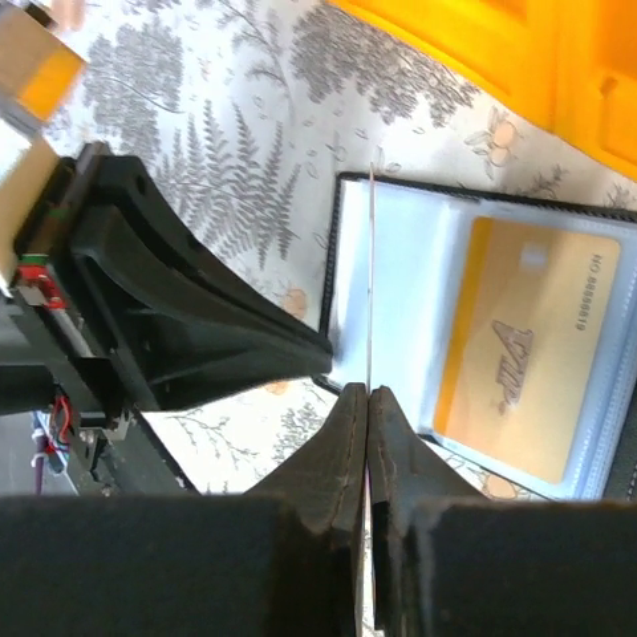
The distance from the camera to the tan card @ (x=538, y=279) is 19.8 centimetres.
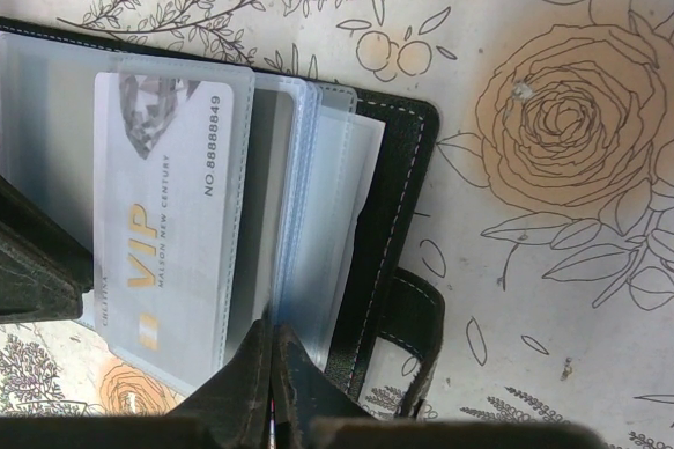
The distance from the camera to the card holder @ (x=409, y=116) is 12.3 centimetres.
